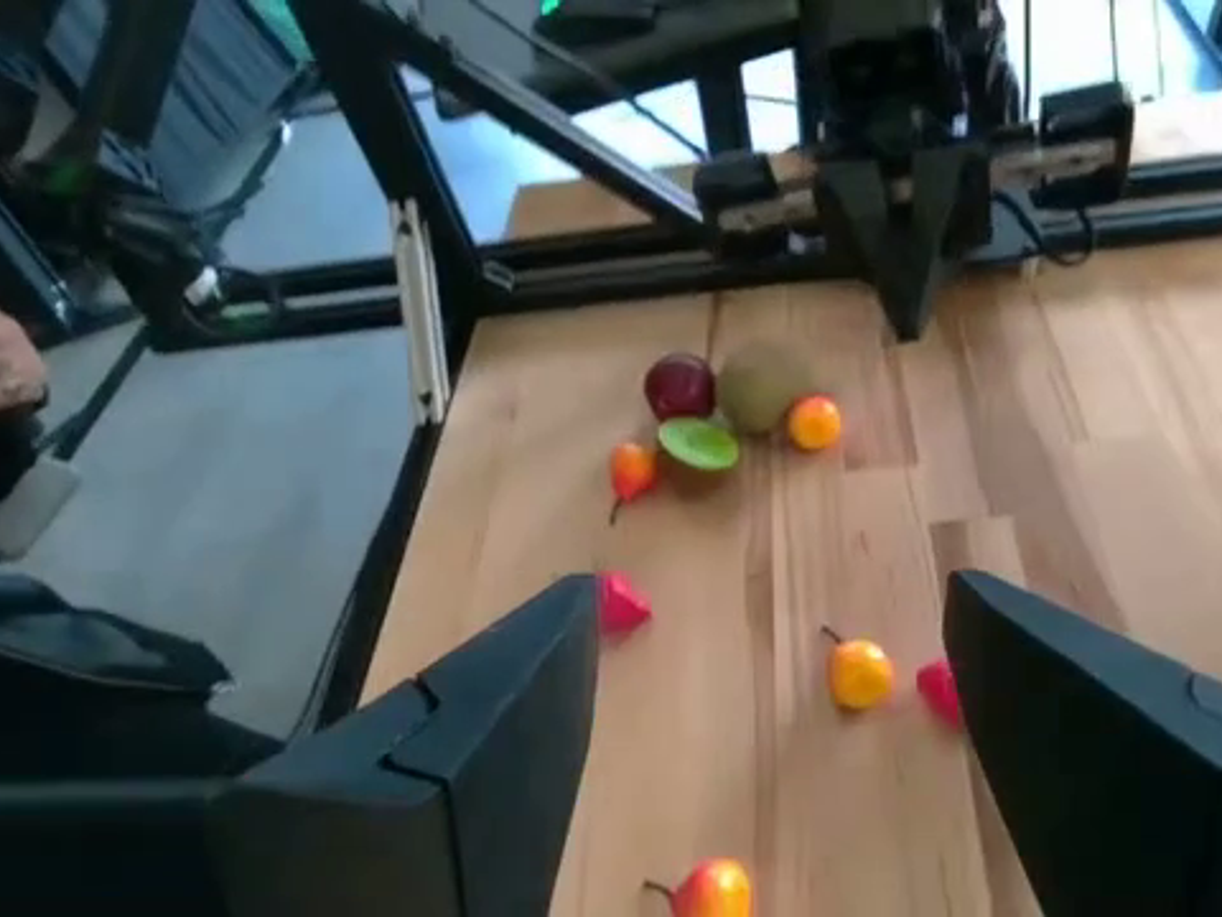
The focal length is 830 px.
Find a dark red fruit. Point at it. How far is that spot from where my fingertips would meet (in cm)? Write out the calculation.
Where the fingertips would meet: at (788, 598), depth ≈ 10.9 cm
Dark red fruit: at (678, 385), depth ≈ 51.0 cm
Ahead = object depth - fingertip depth = 51.0 - 10.9 = 40.1 cm
Right of the fingertips ≈ -2.9 cm
Down from the fingertips ≈ -6.3 cm
Total distance = sqrt(ahead^2 + right^2 + down^2) = sqrt(40.1^2 + (-2.9)^2 + (-6.3)^2) = 40.7 cm
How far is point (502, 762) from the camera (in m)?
0.07
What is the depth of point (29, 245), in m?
2.29
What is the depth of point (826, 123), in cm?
36.9
